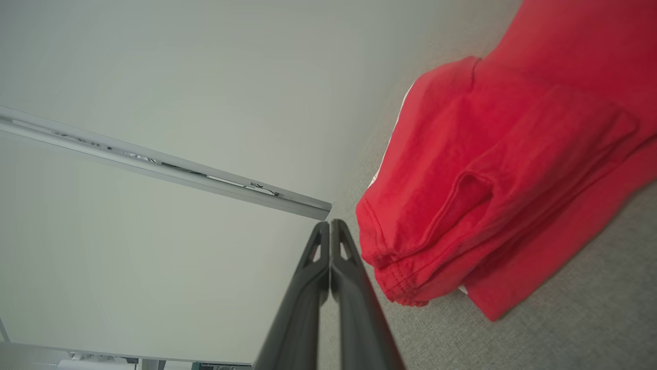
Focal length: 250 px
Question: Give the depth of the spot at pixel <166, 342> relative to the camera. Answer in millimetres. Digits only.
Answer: 1052

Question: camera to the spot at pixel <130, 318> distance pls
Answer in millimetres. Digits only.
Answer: 945

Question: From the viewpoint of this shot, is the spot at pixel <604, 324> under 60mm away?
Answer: no

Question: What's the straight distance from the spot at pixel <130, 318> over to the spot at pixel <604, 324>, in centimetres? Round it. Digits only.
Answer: 128

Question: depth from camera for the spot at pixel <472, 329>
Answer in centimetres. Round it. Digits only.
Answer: 17

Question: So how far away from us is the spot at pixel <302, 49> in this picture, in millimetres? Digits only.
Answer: 569

